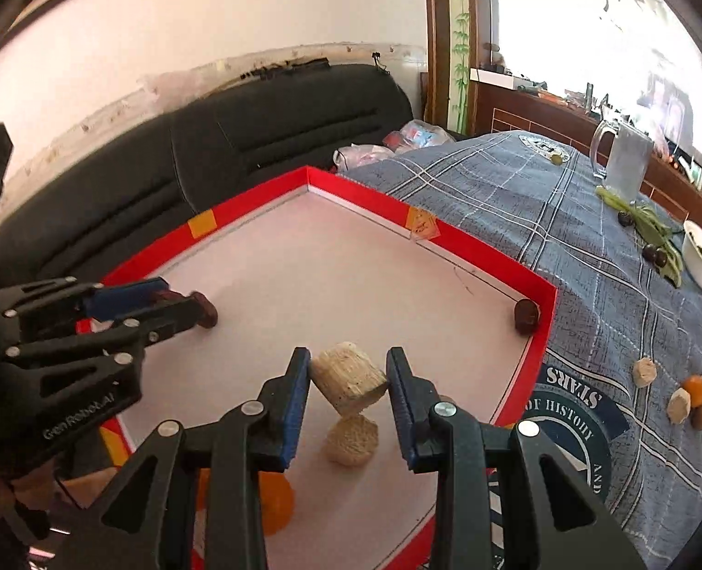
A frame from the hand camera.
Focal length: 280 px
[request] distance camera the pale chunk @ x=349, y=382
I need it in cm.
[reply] The depth is 9.9 centimeters.
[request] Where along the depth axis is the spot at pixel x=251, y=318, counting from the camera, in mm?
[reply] That's 174 millimeters.
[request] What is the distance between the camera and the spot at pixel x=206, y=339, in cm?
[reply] Roughly 16.1 centimeters from the viewpoint.
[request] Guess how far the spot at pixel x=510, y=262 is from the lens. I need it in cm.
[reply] Roughly 18.0 centimeters.
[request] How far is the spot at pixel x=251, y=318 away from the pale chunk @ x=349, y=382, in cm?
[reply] About 10.0 centimeters.
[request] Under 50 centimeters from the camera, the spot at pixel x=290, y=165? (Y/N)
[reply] N
